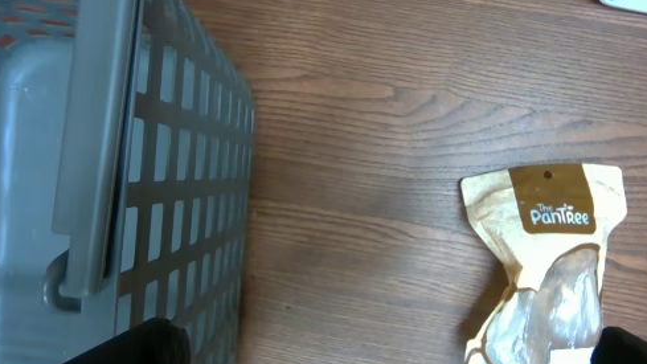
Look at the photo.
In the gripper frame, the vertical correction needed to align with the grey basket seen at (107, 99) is 3.7cm up.
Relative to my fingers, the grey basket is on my left.
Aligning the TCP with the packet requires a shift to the right.
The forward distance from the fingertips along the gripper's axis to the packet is 26.0cm.
